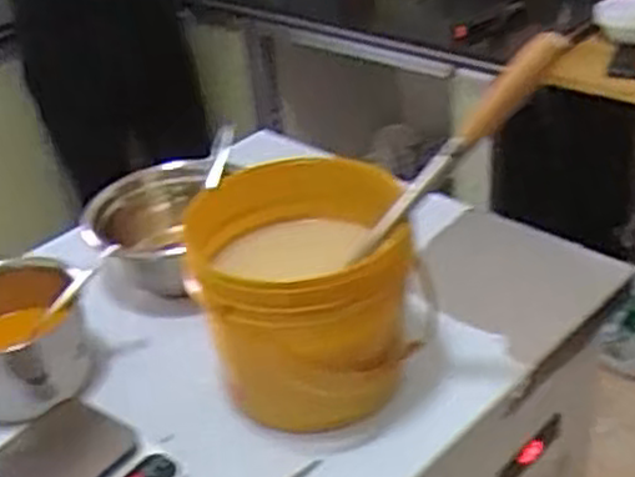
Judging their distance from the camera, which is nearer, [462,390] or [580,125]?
[462,390]

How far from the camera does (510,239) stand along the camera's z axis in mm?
1215

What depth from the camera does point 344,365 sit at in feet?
2.836

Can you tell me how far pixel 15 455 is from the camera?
92.4 centimetres

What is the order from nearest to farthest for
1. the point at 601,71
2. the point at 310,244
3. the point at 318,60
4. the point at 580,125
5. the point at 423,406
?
the point at 423,406 → the point at 310,244 → the point at 601,71 → the point at 580,125 → the point at 318,60

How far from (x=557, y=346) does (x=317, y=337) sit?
0.326 m

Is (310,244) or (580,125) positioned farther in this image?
(580,125)

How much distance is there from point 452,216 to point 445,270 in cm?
7.5

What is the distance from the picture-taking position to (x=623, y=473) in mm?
1747

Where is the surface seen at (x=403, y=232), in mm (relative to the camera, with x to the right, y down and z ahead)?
(83, -5, 866)

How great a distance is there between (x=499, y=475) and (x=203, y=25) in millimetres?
1439

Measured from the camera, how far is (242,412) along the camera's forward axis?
0.954 meters

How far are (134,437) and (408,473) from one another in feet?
0.931

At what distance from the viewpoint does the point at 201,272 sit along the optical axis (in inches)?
33.66

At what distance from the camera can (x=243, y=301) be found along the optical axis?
83.5 centimetres

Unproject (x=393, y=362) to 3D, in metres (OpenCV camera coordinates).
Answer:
(0.078, 0.128, 0.913)

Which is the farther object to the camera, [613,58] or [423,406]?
[613,58]

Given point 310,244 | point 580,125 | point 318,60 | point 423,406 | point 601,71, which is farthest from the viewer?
point 318,60

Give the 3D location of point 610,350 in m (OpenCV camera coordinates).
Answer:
(0.662, 0.253, 2.012)

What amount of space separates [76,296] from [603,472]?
1174 mm

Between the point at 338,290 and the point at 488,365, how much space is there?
0.255 m

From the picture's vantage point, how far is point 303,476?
88.2 centimetres

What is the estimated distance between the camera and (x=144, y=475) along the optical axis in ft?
2.857
